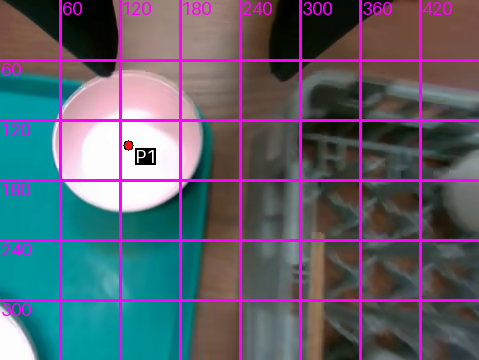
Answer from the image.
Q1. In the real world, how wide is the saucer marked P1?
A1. 121 mm

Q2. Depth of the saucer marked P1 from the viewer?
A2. 298 mm

